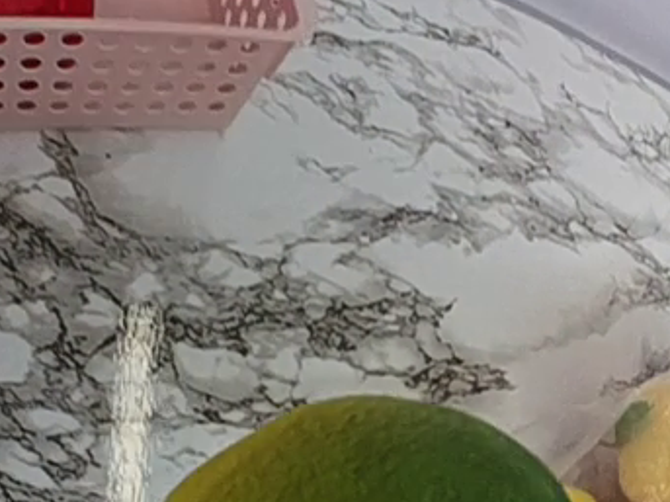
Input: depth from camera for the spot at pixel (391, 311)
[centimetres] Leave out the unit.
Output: 33.3
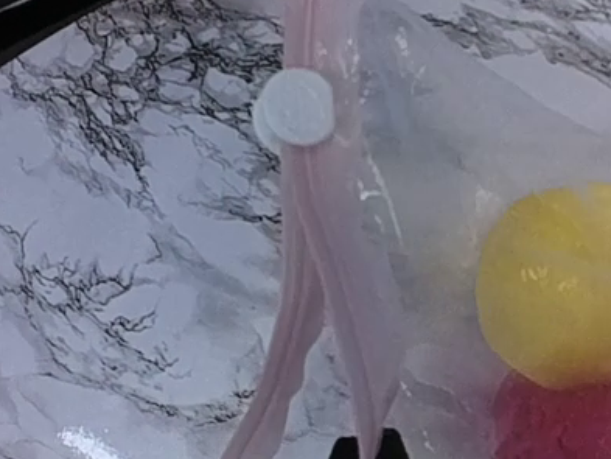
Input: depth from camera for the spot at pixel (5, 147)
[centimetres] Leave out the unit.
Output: 36.5
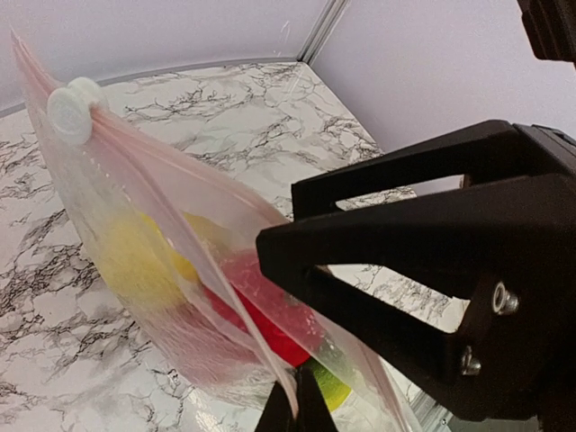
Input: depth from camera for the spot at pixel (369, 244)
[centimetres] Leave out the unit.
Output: 6.5
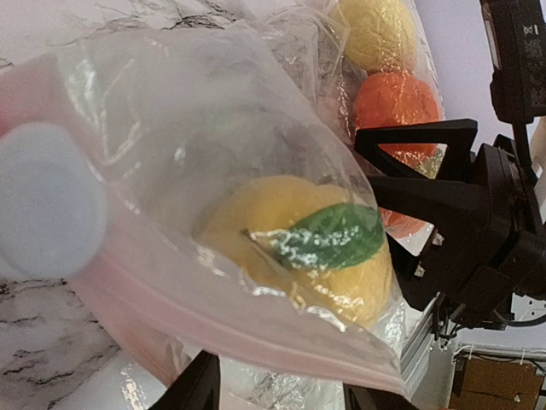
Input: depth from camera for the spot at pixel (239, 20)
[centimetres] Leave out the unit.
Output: 14.9
